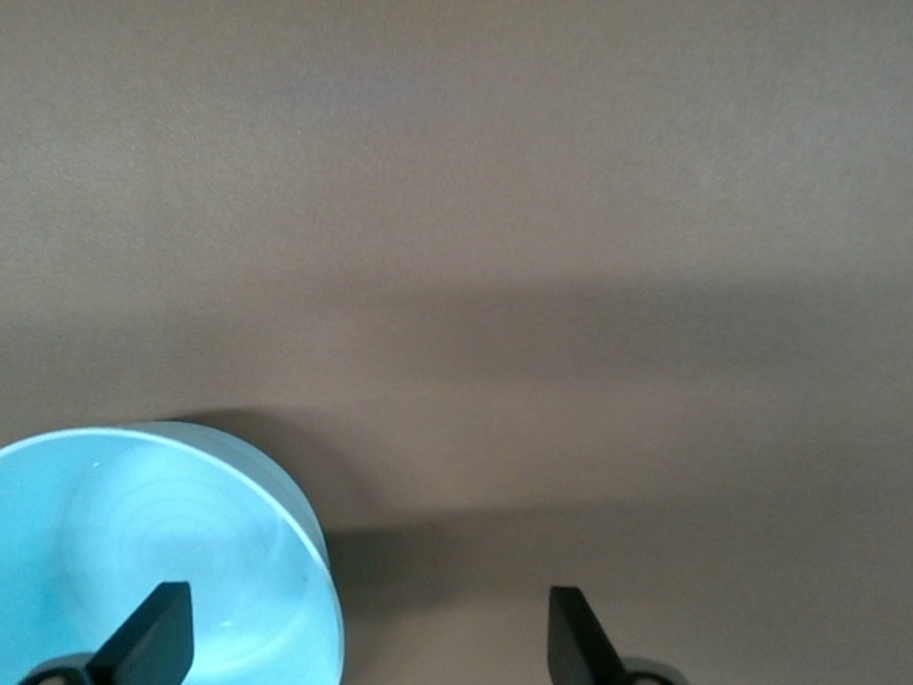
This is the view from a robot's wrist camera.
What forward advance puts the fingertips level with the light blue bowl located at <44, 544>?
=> 34 millimeters ahead.
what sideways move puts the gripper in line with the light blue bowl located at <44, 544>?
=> Probably 110 millimeters to the left.
